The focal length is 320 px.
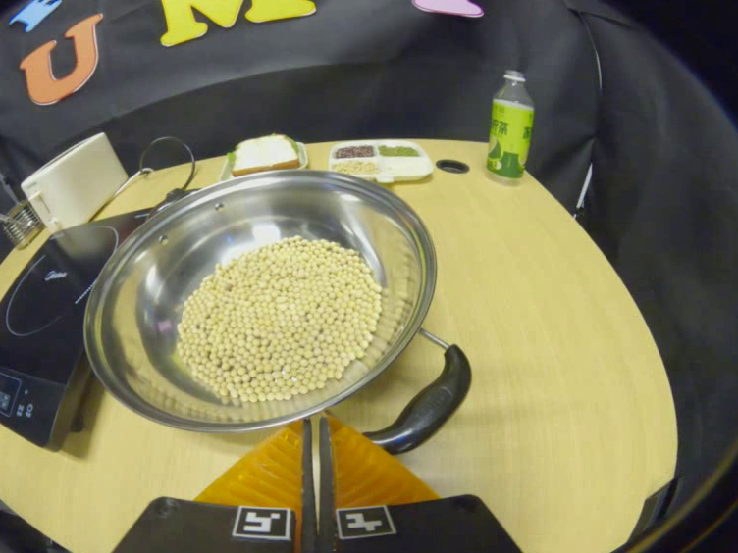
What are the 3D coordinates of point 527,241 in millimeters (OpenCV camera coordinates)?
(192, -50, 345)

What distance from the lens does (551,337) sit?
24.8 cm

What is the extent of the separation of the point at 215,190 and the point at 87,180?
43.0 cm

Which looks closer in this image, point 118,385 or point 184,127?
point 118,385

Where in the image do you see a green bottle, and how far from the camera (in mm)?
(509, 125), 367 mm

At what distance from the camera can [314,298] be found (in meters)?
0.257

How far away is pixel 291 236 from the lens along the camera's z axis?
0.996 feet

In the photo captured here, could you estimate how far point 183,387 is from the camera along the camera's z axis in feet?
0.615

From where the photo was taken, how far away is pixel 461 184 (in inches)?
17.53

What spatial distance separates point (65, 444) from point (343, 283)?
0.332m

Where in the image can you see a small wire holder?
(19,224)

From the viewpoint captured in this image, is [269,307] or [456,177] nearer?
[269,307]

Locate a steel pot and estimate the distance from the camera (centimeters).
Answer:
[141,273], 24.1 centimeters

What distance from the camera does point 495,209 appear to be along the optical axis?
39.6cm

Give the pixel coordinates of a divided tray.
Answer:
(382, 157)

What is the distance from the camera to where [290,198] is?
29.8 centimetres

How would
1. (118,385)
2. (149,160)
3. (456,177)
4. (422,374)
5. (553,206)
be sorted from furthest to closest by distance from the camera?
(149,160)
(456,177)
(553,206)
(422,374)
(118,385)

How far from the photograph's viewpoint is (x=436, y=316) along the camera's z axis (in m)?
0.270

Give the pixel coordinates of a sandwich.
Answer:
[264,153]

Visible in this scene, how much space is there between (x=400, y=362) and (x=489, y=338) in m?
0.081

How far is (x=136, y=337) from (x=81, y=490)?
0.604 ft

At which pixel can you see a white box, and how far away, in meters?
[78,179], 0.383 meters

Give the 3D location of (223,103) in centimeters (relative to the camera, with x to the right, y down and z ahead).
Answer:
(-30.7, -46.5, 57.0)
